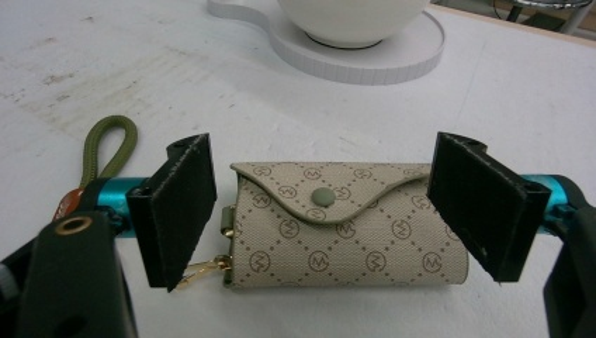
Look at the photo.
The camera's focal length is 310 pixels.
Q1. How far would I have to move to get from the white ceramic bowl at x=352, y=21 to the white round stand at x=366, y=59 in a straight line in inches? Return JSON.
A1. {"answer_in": 1.5}

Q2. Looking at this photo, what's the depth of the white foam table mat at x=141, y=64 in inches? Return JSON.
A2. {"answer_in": 10.3}

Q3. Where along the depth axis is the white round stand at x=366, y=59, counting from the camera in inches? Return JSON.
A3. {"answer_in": 10.0}

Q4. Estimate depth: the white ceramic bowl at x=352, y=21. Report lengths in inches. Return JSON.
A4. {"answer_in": 8.9}

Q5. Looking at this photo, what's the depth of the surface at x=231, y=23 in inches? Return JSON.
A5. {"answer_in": 12.6}

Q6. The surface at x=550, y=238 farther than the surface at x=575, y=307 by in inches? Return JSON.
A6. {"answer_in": 3.9}

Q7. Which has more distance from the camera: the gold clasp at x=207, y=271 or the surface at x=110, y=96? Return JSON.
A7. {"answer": "surface at x=110, y=96"}

